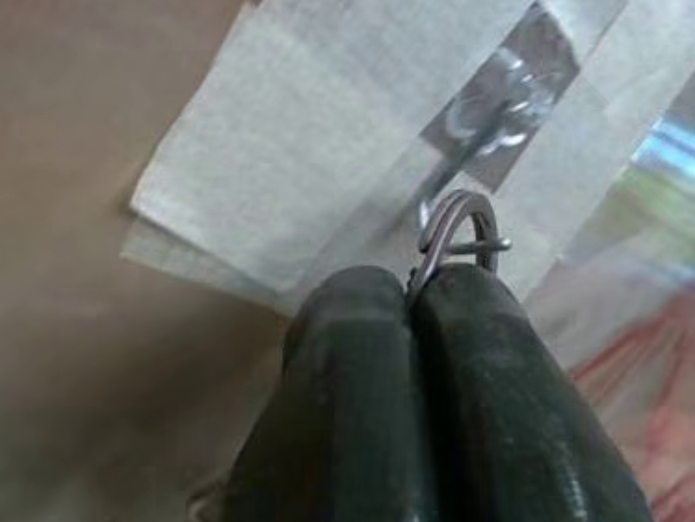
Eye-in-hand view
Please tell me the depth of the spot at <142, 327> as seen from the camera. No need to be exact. The estimated depth of the spot at <142, 327> from the camera is 10 centimeters.
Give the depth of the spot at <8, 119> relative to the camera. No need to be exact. The camera's distance to the spot at <8, 119> comes out to 7 centimeters.
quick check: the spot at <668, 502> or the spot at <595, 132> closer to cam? In this photo, of the spot at <668, 502> and the spot at <595, 132>, the one closer to the camera is the spot at <595, 132>.
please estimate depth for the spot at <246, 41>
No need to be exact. From where the picture was taken, the spot at <246, 41> is about 8 centimeters away.
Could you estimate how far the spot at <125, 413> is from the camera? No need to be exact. The estimated depth of the spot at <125, 413> from the camera is 10 centimeters.
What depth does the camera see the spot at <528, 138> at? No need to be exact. From the lens, the spot at <528, 138> is about 12 centimeters away.
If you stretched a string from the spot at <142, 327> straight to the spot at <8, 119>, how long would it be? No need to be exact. The spot at <142, 327> and the spot at <8, 119> sit about 3 centimeters from each other.
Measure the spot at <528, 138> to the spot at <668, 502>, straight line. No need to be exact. Between the spot at <528, 138> and the spot at <668, 502>, the distance is 32 centimeters.
